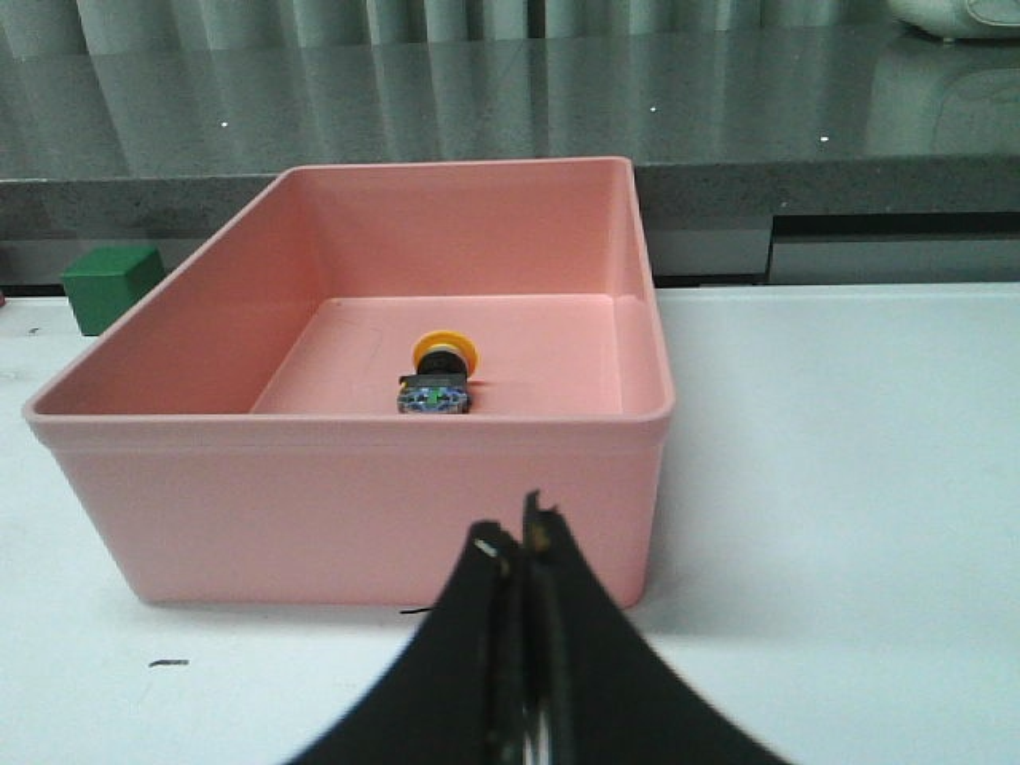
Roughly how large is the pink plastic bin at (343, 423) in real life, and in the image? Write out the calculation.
Actual size ≈ 23.9 cm
Edge pixels: (56, 378), (673, 382)
Size in the image = √((673 - 56)² + (382 - 378)²) = 617 px
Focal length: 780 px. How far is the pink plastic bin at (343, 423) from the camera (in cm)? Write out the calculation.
Depth = focal length × actual size / size in the image = 780 × 23.9 / 617 = 30.2 cm
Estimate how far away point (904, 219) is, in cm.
57.1
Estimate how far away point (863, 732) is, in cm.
27.6
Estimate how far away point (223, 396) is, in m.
0.437
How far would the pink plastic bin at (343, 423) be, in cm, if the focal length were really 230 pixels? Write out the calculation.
Depth = focal length × actual size / size in the image = 230 × 23.9 / 617 = 8.9 cm
